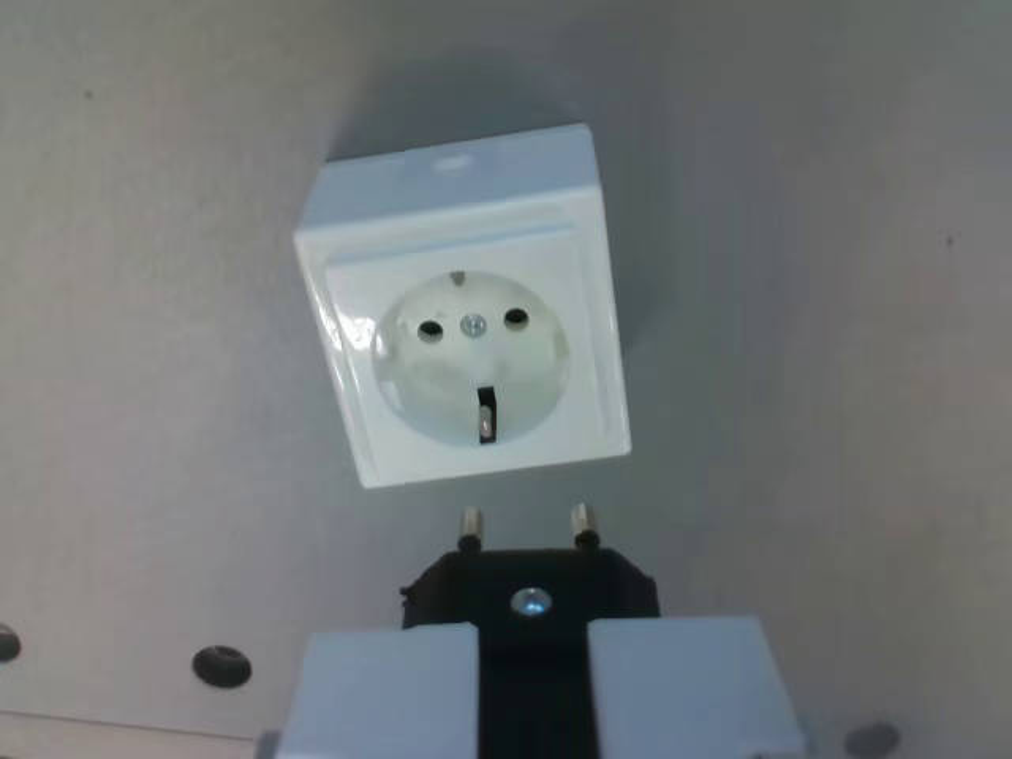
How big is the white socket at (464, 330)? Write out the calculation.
True span ~ 7.3 cm
Endpoints: (438, 148), (484, 471)
Apparent span = sqrt((484 - 438)**2 + (471 - 148)**2) = 326 px
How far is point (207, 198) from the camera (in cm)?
22.9
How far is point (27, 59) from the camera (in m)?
0.215
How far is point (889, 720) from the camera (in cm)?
31.1
